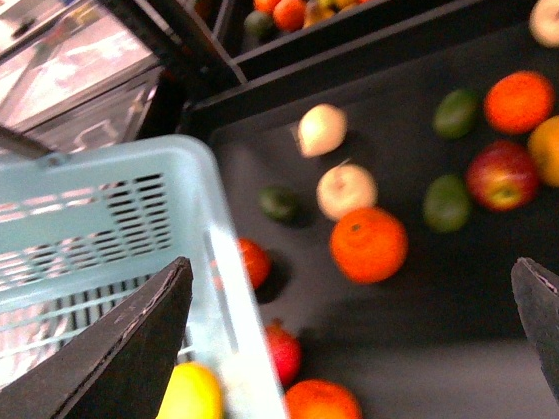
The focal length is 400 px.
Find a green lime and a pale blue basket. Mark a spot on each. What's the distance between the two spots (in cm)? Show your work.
Green lime: at (456, 113), depth ~ 57.2 cm
Pale blue basket: at (91, 221), depth ~ 36.9 cm
Gap in the image plane ~ 43.4 cm
Depth gap = 57.2 - 36.9 = 20.3 cm
Total distance = sqrt(gap in the image plane**2 + depth gap**2) = sqrt(43.4**2 + 20.3**2) = 47.9 cm
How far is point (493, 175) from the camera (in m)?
0.480
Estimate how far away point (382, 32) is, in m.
0.703
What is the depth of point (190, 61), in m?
0.825
